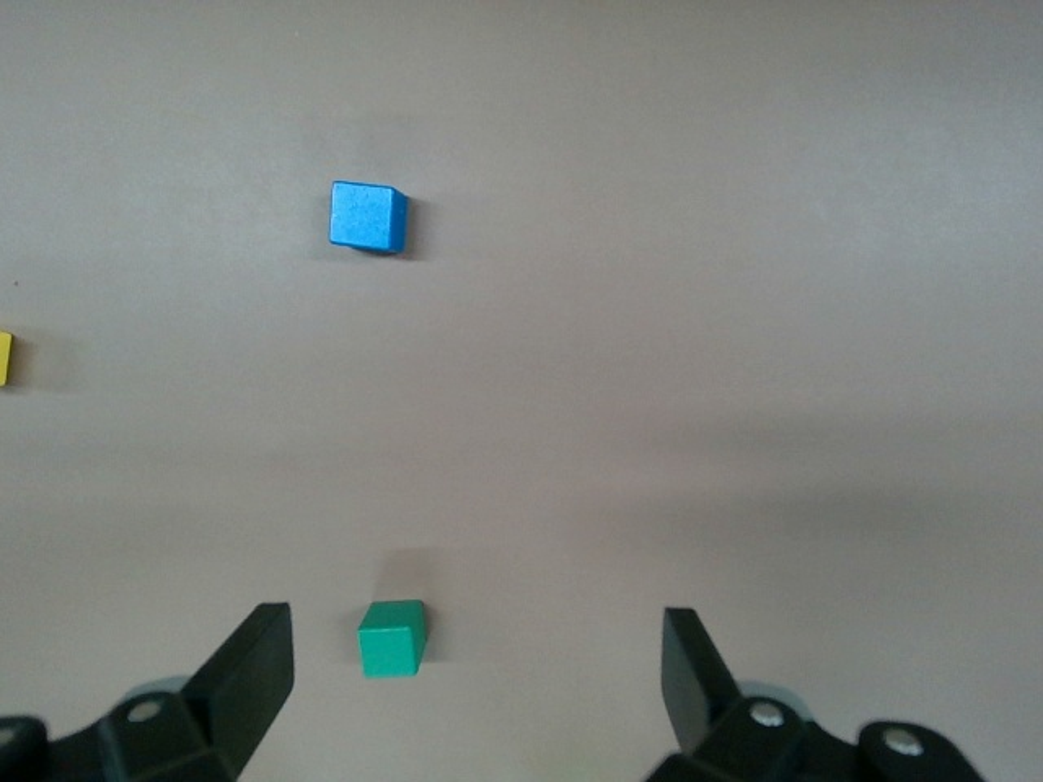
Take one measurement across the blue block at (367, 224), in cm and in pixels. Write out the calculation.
Physical span ≈ 5.1 cm
Endpoints: (365, 250), (371, 184)
Apparent span = sqrt((371 - 365)^2 + (250 - 184)^2) = 66 px
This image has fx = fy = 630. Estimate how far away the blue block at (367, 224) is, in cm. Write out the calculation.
Depth = focal length * physical span / apparent span = 630 * 5.1 / 66 = 48.7 cm
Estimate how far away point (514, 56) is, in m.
0.514
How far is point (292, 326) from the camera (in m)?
0.558
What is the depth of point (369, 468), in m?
0.579
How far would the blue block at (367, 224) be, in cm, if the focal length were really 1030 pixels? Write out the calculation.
Depth = focal length * physical span / apparent span = 1030 * 5.1 / 66 = 79.6 cm
